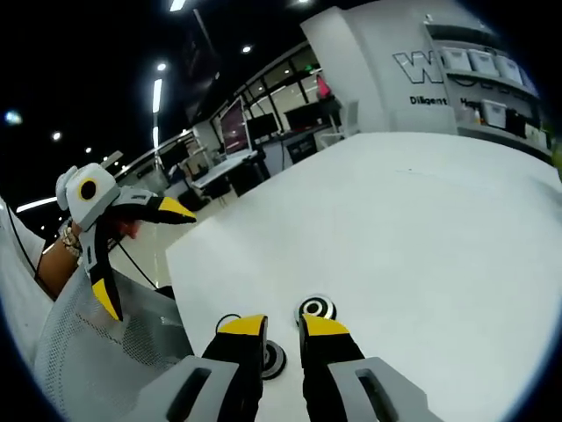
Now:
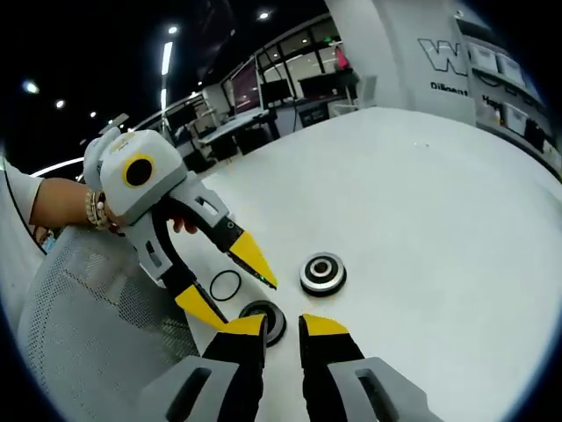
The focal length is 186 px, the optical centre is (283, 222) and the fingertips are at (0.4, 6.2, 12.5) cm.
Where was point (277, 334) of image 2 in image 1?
[278, 368]
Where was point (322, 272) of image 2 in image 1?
[314, 312]
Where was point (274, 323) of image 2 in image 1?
[275, 358]
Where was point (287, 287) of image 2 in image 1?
[284, 327]
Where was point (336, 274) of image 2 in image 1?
[327, 312]
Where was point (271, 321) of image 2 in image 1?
[273, 357]
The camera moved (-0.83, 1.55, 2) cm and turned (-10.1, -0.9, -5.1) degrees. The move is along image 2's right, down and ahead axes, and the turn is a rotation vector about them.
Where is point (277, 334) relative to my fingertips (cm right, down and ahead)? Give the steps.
Match in image 1: (278, 368)
Lens distortion: too large to triangulate
Depth by eye ≈ 13.1 cm
Right of the camera ≈ -0.5 cm
Down from the camera ≈ 9.0 cm
Offset = (right, down, depth) - fingertips = (-0.5, 9.0, 13.1) - (0.4, 6.2, 12.5) = (-0.9, 2.8, 0.6) cm
Between the fingers? no
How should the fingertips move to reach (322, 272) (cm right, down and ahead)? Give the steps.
Match in image 1: (314, 312)
Lens distortion: small
With the camera's turn undone = (314, 312) rotated by (10.1, 0.9, 5.1) degrees = (309, 277)
Disparity in x = 309 - 322 = -13 px
Pixels from centre = 309 - 283 = 26 px
Depth = (focal length × move right - pixels from centre × move ahead) / disparity = (186 × (-0.83) - 26 × 2) / (-13) = (-154.38 - 52) / (-13) = -206.38 / (-13) = 15.9 cm
Right of the camera ≈ 3.5 cm
Down from the camera ≈ 4.4 cm
Offset = (right, down, depth) - fingertips = (3.5, 4.4, 15.9) - (0.4, 6.2, 12.5) = (3.1, -1.8, 3.4) cm
Between the fingers? no
